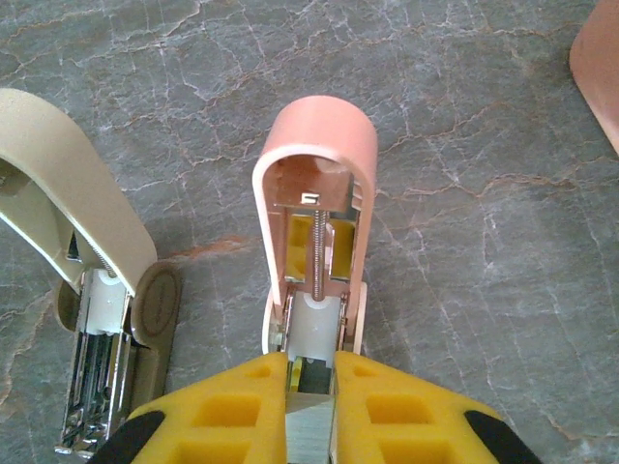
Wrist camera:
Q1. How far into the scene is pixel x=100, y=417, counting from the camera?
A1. 114 millimeters

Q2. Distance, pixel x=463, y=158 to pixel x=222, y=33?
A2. 101 millimeters

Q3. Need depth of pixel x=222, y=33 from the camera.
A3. 145 millimeters

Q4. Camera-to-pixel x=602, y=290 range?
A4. 118 millimeters

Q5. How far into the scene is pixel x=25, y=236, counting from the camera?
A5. 93 millimeters

